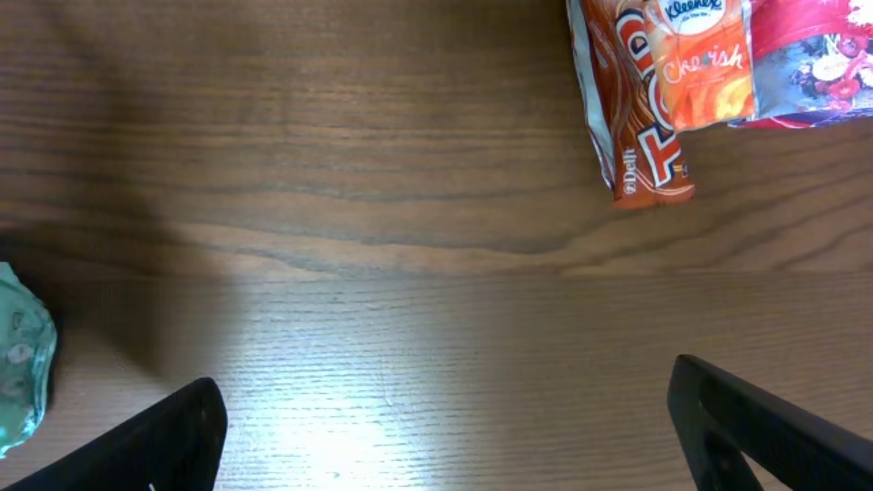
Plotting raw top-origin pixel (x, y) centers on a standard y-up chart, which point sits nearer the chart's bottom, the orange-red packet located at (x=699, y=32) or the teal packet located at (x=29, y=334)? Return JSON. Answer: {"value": "the orange-red packet"}
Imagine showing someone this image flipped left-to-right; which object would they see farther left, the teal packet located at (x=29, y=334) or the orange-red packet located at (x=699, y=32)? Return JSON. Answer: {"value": "the orange-red packet"}
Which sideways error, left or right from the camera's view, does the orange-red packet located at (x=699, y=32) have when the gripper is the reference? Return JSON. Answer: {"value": "right"}
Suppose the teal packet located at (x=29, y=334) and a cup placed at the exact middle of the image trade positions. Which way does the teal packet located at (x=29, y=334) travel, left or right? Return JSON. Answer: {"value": "right"}
